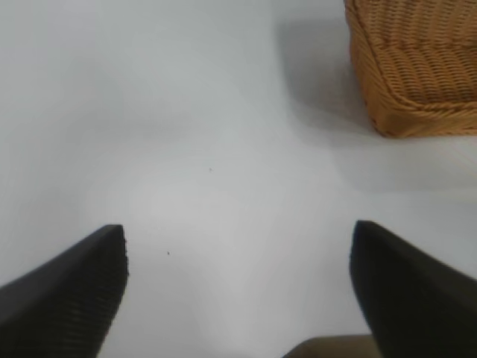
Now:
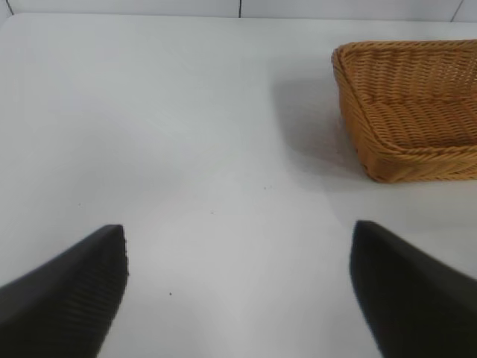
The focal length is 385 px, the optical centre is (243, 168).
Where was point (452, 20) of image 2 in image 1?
out of view
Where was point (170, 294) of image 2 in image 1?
[167, 254]
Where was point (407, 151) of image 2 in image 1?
[422, 107]
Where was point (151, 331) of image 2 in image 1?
[149, 291]
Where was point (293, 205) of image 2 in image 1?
[295, 161]
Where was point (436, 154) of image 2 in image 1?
[453, 110]
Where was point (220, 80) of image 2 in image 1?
[219, 19]
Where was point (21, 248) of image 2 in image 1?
[11, 205]
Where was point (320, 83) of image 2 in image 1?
[329, 23]
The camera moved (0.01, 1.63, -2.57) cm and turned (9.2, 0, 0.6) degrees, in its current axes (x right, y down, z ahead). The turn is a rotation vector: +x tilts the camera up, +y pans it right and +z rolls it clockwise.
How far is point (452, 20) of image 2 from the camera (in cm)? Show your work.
In image 1: out of view, so can't triangulate
Depth by eye ~ 70.1 cm
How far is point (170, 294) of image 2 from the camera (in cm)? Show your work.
In image 1: (167, 254)
Lens distortion: small
With the camera's turn undone = (167, 254) rotated by (-9.2, 0, -0.6) degrees = (164, 323)
Shift in y = 323 - 294 = 29 px
Pixels from centre = 323 - 168 = 155 px
Depth = (focal length * move down - pixels from centre * move ahead) / shift = (385 * 1.63 - 155 * (-2.57)) / 29 = (627.55 - (-398.35)) / 29 = 1025.9 / 29 = 35.4 cm
